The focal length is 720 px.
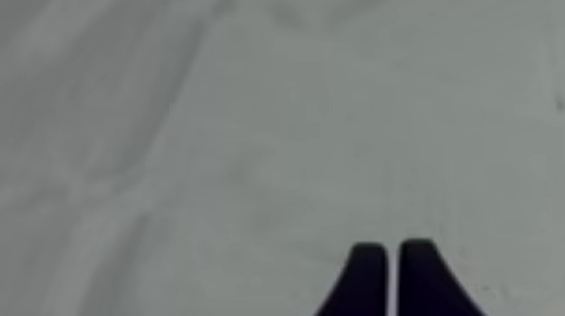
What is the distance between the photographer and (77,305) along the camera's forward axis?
1.021 feet

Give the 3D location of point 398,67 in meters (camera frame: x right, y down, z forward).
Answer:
(0.079, -0.061, 0.483)

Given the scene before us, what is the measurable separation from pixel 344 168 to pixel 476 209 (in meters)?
0.079

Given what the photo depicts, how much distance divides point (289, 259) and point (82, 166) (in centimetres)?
11.9

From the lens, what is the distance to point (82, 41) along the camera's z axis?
0.440m

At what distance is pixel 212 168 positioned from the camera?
389 millimetres

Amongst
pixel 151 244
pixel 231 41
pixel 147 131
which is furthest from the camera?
pixel 231 41

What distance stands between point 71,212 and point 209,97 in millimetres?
121

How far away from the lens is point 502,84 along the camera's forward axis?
19.46 inches

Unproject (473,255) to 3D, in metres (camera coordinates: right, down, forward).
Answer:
(0.101, 0.053, 0.376)

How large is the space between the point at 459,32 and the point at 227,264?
0.288m

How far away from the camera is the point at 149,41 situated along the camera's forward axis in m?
0.452

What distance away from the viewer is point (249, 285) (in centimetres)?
33.7

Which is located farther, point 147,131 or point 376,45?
point 376,45

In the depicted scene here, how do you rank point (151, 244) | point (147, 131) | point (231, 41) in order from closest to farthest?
1. point (151, 244)
2. point (147, 131)
3. point (231, 41)

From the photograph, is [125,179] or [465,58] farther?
[465,58]

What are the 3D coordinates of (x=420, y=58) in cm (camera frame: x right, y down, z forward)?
(9.7, -7.0, 49.6)

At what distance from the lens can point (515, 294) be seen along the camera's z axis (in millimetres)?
359

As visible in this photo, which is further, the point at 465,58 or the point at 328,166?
the point at 465,58

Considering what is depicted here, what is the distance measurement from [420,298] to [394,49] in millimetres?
414

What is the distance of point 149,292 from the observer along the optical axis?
0.324 m

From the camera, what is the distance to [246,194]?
14.97 inches

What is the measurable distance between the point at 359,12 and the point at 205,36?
12.6cm
